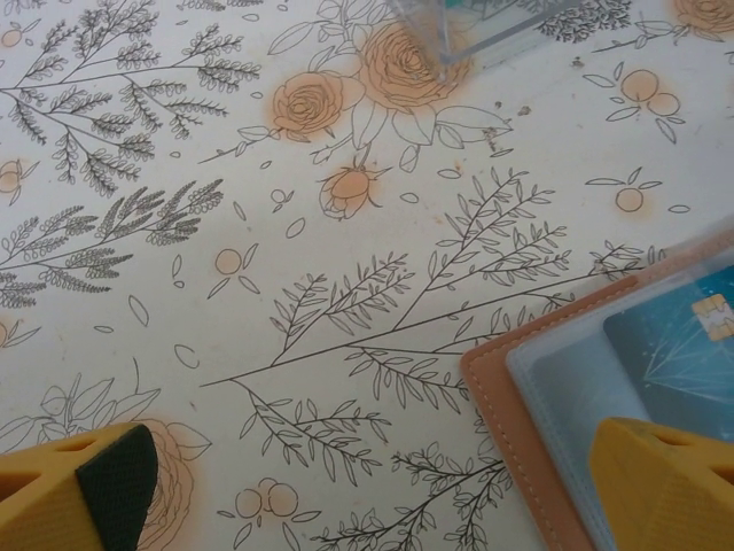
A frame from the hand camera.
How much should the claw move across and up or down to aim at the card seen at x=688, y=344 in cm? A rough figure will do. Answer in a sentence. Move 9 cm right and 0 cm up to align with the card seen at x=688, y=344.
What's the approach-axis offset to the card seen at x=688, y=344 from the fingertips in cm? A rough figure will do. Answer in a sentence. I'd say 3 cm.
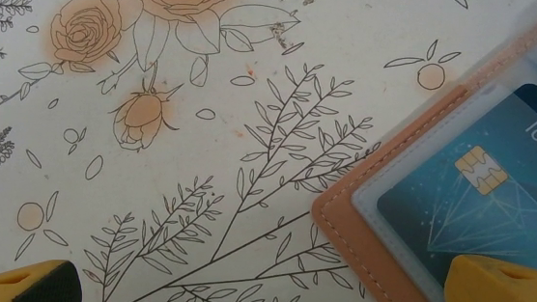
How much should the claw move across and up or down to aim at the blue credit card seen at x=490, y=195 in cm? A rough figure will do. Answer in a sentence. Move 6 cm right and 2 cm up to align with the blue credit card seen at x=490, y=195.
